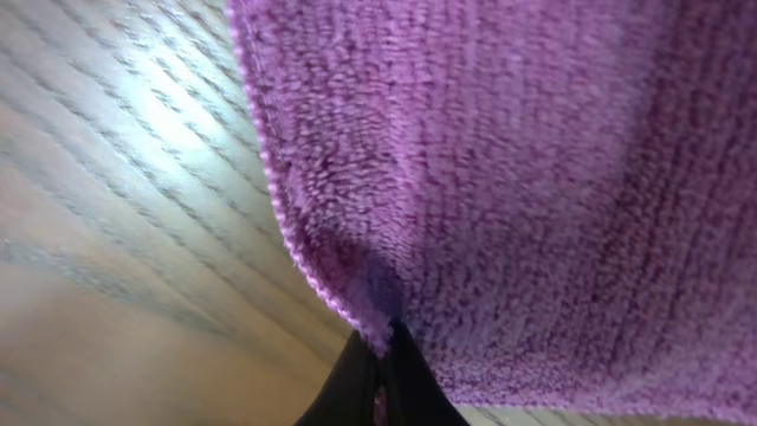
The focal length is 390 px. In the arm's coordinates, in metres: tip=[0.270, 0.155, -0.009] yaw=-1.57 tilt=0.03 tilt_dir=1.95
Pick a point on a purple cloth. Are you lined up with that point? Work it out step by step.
Purple cloth: pixel (509, 154)
Spot straight below the gripper: (374, 339)
Error right in the image ~ 0.026 m
Error up in the image ~ 0.050 m
Image right, in the arm's axes = (cos(yaw), sin(yaw)) = (cos(-1.57), sin(-1.57)) = (0.001, -1.000)
Image up, in the arm's axes = (-sin(yaw), cos(yaw)) = (1.000, 0.001)
Move = error right * image right + error up * image up = 0.026 * (0.001, -1.000) + 0.050 * (1.000, 0.001) = (0.050, -0.026) m
Goal = tip + move = (0.270, 0.155) + (0.050, -0.026) = (0.320, 0.129) m
Distance to move = sqrt(0.050**2 + (-0.026)**2) = 0.056 m
Lined up (within 0.02 m)? 0.056 >= 0.02, so no
